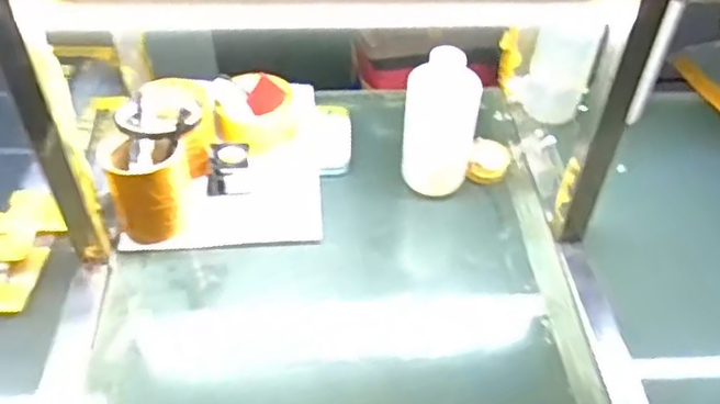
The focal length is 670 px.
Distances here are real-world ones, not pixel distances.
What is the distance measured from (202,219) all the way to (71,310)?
0.542 ft

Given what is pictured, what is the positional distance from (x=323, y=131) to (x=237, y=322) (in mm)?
283

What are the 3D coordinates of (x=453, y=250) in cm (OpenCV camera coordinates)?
(10.6, 5.5, 76.2)

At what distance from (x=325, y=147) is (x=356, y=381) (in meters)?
0.330

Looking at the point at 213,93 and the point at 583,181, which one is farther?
the point at 213,93

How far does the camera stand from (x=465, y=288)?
723 mm

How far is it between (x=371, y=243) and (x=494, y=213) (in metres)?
0.149

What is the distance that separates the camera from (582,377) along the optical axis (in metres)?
0.624

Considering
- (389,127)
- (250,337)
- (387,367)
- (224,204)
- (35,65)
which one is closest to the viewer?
(35,65)

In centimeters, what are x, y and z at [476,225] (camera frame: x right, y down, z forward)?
(13.5, 2.7, 77.6)

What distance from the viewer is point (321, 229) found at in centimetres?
75.8

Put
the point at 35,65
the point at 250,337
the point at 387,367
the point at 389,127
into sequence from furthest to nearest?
the point at 389,127 > the point at 250,337 > the point at 387,367 > the point at 35,65

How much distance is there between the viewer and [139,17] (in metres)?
0.893

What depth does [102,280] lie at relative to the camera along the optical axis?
0.692 m

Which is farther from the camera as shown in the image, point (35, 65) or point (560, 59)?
point (560, 59)

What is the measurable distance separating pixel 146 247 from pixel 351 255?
0.224m

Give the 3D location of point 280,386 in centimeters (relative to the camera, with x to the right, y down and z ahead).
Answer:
(-7.1, 16.5, 60.1)

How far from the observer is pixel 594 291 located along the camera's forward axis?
70.4 cm

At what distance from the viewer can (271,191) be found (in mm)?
797

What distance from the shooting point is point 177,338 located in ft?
2.127

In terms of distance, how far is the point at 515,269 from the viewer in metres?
0.726

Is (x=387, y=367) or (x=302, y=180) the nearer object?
(x=387, y=367)

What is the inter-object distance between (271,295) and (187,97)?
232 mm
